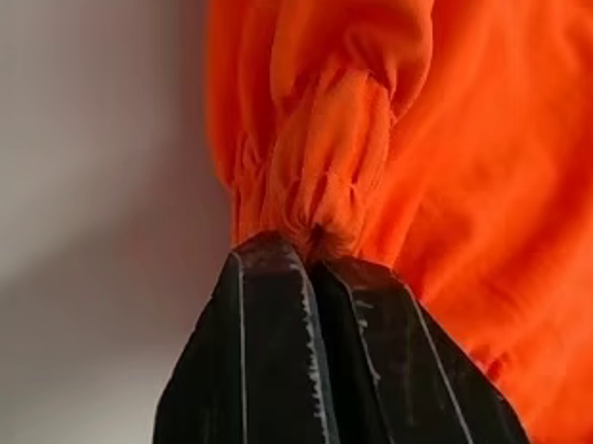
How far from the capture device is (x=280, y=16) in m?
0.094

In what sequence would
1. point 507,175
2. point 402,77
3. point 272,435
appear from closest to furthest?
point 272,435
point 402,77
point 507,175

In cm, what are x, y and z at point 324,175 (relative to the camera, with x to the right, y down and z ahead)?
(0.3, -0.5, 8.9)

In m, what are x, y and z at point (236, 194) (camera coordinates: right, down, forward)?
(-0.009, -0.004, 0.106)

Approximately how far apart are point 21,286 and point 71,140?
23 mm

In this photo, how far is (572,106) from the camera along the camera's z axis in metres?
0.168

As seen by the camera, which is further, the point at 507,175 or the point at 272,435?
the point at 507,175

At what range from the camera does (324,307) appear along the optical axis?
0.079 metres

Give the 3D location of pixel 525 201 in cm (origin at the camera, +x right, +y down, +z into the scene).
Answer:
(4.5, -0.4, 15.3)

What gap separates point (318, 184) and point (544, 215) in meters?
0.084

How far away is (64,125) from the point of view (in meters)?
0.111

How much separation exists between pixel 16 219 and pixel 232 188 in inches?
1.28

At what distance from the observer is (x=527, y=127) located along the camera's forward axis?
0.156 meters

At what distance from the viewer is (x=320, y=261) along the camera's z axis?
0.085m

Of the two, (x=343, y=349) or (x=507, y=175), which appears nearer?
(x=343, y=349)

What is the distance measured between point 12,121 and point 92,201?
0.059 feet

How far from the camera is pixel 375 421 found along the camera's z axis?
6.4 centimetres

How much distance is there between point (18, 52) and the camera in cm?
10.4

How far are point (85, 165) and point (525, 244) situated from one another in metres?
0.087

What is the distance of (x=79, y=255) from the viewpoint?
11.7 centimetres

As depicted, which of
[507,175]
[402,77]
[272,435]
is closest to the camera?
[272,435]

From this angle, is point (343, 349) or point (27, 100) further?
point (27, 100)

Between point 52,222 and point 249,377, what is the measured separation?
0.060m
